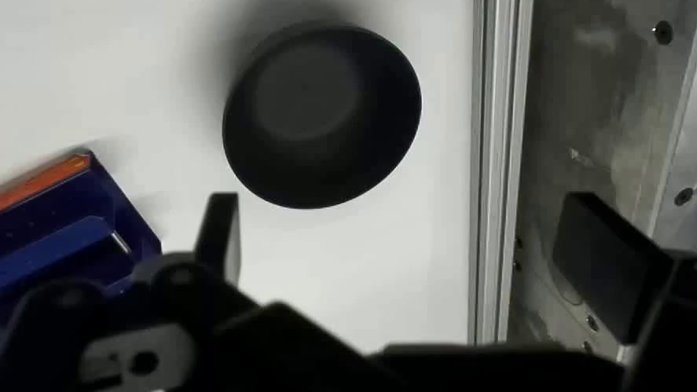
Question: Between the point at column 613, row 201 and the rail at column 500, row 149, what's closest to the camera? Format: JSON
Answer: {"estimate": "point at column 613, row 201"}

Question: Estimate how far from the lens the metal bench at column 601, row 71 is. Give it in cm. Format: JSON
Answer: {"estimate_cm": 45.2}

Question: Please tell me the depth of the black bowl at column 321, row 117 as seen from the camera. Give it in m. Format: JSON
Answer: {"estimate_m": 0.510}

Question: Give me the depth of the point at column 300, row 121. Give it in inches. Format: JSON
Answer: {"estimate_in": 19.9}

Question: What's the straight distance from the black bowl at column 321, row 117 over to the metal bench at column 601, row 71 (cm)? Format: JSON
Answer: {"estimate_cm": 22.3}

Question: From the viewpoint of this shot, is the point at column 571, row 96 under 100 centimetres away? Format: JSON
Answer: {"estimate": true}

